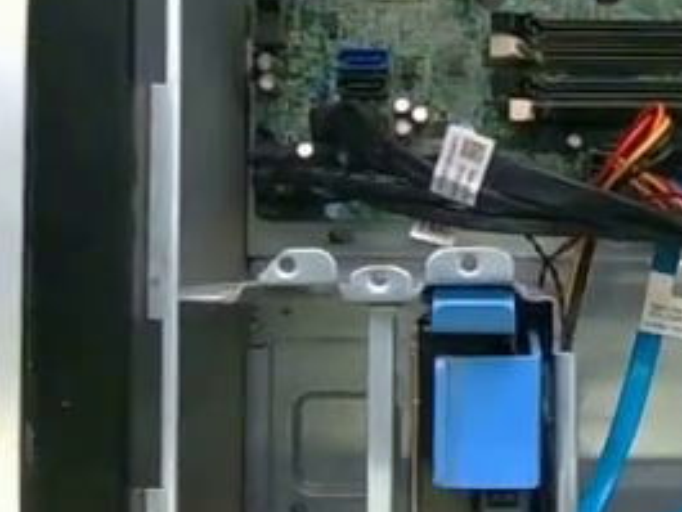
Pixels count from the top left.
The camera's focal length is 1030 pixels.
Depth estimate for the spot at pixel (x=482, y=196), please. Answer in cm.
27.1 cm.
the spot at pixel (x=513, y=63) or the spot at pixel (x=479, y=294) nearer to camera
The spot at pixel (x=479, y=294).
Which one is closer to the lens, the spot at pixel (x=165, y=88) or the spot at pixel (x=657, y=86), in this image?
The spot at pixel (x=165, y=88).
